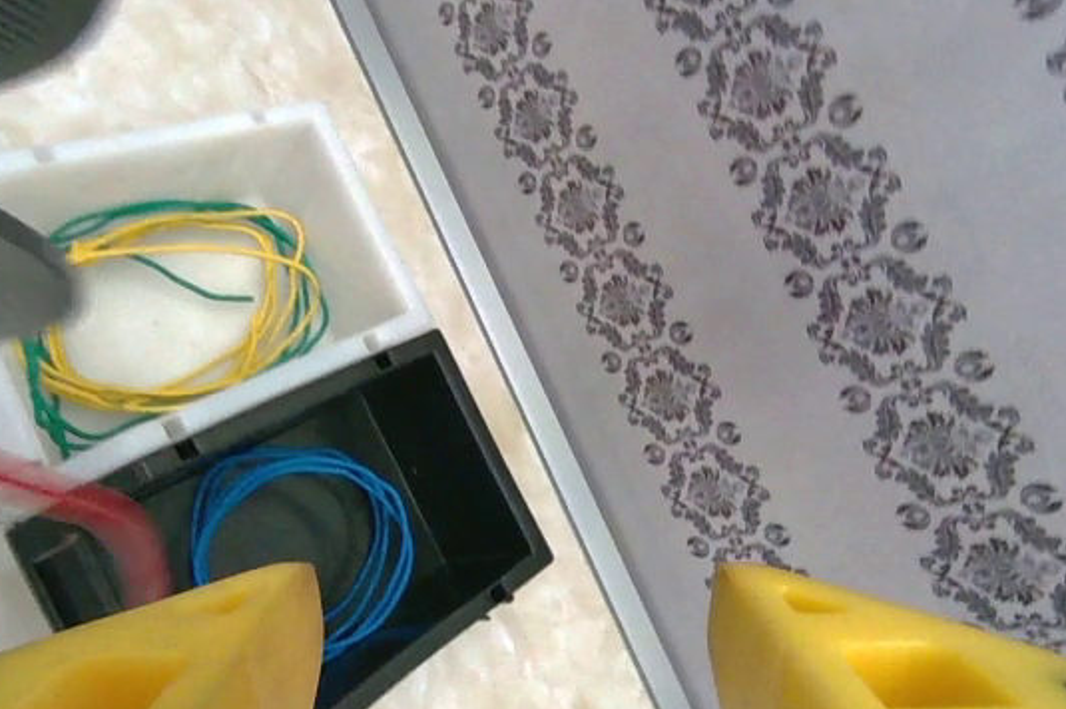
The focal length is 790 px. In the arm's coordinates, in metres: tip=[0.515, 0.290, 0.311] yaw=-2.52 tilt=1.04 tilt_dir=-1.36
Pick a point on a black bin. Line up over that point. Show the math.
Black bin: pixel (399, 413)
Spot straight below the gripper: (102, 665)
Offset right in the picture ~ 0.108 m
Offset up in the picture ~ 0.117 m
Picture right, in the arm's axes = (cos(yaw), sin(yaw)) = (cos(-2.52), sin(-2.52)) = (-0.813, -0.582)
Picture up, in the arm's axes = (-sin(yaw), cos(yaw)) = (0.582, -0.813)
Move = offset right * picture right + offset up * picture up = 0.108 * (-0.813, -0.582) + 0.117 * (0.582, -0.813) = (-0.020, -0.158) m
Target = tip + move = (0.515, 0.290) + (-0.020, -0.158) = (0.495, 0.132) m
Distance to move = sqrt((-0.020)**2 + (-0.158)**2) = 0.159 m
Already lined up (within 0.02 m)? 0.159 >= 0.02, so no
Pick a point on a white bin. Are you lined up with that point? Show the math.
White bin: pixel (279, 158)
Spot straight below the gripper: (102, 665)
Offset right in the picture ~ 0.025 m
Offset up in the picture ~ 0.223 m
Picture right, in the arm's axes = (cos(yaw), sin(yaw)) = (cos(-2.52), sin(-2.52)) = (-0.813, -0.582)
Picture up, in the arm's axes = (-sin(yaw), cos(yaw)) = (0.582, -0.813)
Move = offset right * picture right + offset up * picture up = 0.025 * (-0.813, -0.582) + 0.223 * (0.582, -0.813) = (0.109, -0.196) m
Target = tip + move = (0.515, 0.290) + (0.109, -0.196) = (0.624, 0.094) m
Distance to move = sqrt(0.109**2 + (-0.196)**2) = 0.224 m
Lined up (within 0.02 m)? 0.224 >= 0.02, so no
